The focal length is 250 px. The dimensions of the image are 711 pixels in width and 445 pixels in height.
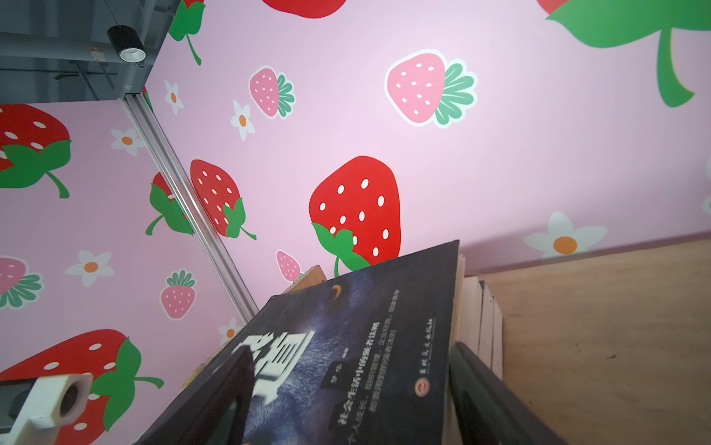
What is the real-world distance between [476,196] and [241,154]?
1.341 ft

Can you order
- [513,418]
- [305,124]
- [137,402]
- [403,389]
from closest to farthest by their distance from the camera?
[513,418] < [403,389] < [305,124] < [137,402]

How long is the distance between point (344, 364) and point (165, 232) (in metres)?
0.591

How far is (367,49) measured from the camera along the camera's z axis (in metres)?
0.291

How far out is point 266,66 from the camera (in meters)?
0.377

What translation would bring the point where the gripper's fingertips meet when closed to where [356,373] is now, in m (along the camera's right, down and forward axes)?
(0.002, 0.028, 0.040)

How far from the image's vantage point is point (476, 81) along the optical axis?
246 mm

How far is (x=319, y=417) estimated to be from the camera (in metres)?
0.125

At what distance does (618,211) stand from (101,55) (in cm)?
272.1

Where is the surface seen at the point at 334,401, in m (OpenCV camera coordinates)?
(-0.009, 0.088, 0.129)

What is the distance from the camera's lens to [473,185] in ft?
0.914

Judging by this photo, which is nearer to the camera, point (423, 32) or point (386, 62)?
point (423, 32)

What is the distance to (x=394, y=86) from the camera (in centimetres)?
28.9

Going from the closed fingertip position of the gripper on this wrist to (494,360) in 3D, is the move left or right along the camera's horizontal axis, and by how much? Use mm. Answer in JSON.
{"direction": "right", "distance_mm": 81}

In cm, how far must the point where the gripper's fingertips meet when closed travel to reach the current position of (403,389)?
3.6

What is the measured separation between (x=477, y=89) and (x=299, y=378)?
280 mm

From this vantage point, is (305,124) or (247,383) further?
(305,124)

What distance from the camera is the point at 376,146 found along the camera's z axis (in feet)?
1.067

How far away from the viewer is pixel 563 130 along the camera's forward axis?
223 millimetres

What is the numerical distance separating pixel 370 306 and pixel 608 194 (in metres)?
0.235

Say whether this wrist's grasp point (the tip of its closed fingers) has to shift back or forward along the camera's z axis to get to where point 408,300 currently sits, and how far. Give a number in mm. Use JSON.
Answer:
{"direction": "forward", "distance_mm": 63}

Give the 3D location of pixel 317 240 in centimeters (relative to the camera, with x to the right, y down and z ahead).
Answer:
(-6.0, 3.7, 44.6)

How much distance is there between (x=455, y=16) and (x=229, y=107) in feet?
1.248

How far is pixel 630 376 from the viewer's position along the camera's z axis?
111mm

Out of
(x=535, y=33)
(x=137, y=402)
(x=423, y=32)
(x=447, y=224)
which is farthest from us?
(x=137, y=402)

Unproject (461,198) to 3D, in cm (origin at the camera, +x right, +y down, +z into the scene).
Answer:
(12.9, -2.2, 29.1)

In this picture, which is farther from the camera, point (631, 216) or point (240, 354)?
point (631, 216)
